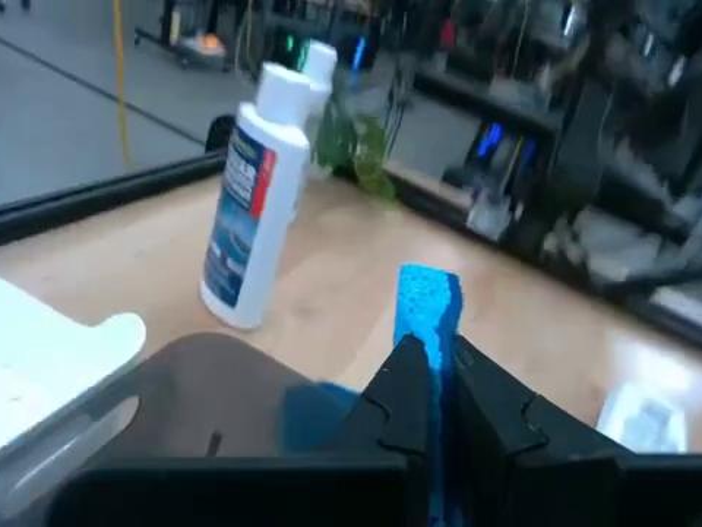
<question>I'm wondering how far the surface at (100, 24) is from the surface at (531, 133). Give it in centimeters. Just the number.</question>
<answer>471.9</answer>
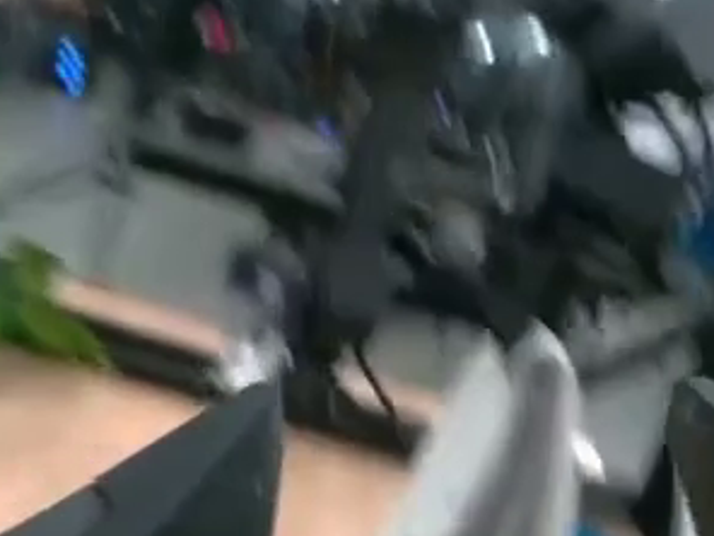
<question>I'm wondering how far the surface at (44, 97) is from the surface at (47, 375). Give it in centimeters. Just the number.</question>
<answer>488.3</answer>
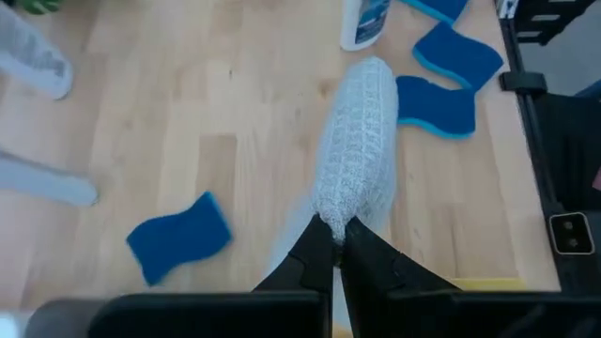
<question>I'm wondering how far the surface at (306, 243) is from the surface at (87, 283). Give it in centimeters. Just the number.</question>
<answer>37.5</answer>
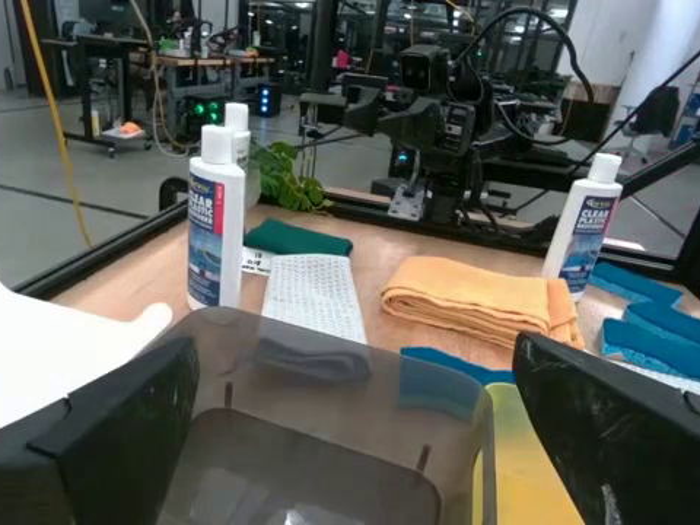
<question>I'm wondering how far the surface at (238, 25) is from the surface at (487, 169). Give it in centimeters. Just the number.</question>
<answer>442.5</answer>
